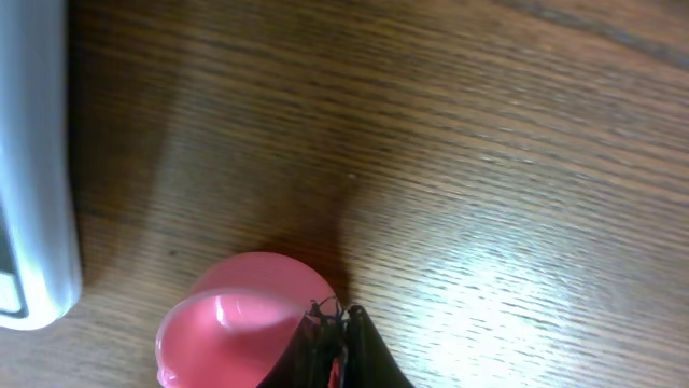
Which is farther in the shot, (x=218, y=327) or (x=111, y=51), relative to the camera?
(x=218, y=327)

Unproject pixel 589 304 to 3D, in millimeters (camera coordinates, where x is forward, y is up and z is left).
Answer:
(98, -31, -70)

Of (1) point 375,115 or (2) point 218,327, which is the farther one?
(2) point 218,327

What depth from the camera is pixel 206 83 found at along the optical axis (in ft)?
0.283

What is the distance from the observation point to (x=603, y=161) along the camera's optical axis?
0.085 metres

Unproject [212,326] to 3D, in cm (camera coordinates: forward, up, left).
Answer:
(10.6, -4.0, 3.9)

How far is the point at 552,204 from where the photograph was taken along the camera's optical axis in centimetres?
9.0

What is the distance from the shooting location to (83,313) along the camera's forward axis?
0.373ft

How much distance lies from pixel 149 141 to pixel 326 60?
0.170ft

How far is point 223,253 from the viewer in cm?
10.2

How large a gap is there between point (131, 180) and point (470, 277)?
0.098 meters

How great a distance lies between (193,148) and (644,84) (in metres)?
0.110

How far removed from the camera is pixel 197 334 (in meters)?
0.105

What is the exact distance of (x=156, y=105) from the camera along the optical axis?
89 millimetres

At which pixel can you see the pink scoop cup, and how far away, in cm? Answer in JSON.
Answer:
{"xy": [233, 317], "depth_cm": 10.5}

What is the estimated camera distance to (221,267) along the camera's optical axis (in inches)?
3.94

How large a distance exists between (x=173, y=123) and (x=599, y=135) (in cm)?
10.6
